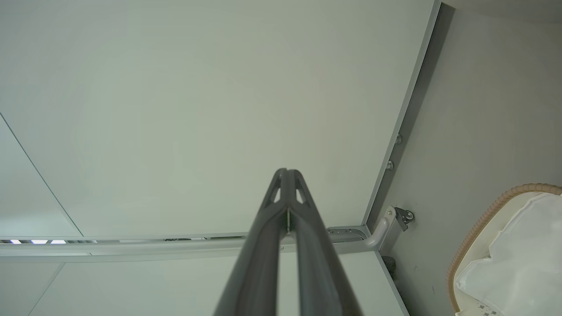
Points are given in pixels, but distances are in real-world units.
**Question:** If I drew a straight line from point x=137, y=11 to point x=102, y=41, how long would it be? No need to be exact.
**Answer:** around 115 millimeters

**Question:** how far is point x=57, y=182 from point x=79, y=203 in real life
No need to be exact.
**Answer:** around 100 millimeters

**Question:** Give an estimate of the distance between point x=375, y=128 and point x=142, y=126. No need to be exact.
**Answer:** around 702 millimeters

